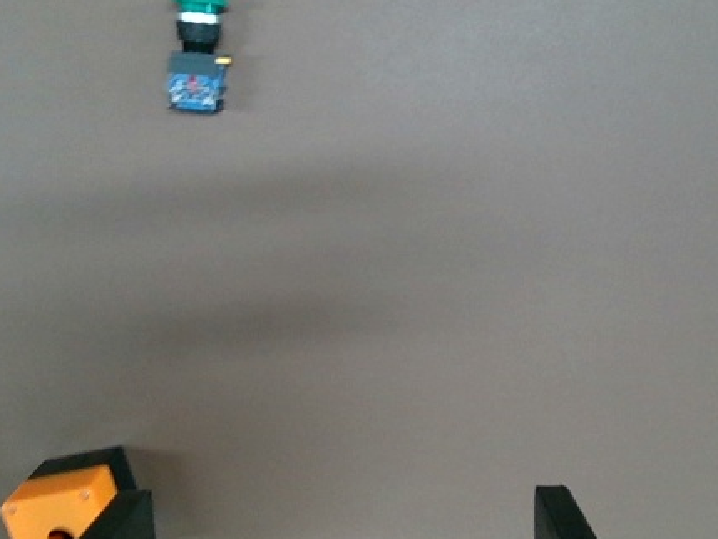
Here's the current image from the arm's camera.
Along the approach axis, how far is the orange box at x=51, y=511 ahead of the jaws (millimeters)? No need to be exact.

308 millimeters in the pointing direction.

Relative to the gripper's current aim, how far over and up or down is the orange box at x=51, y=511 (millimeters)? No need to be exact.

Adjust 241 millimeters to the left and 164 millimeters down.

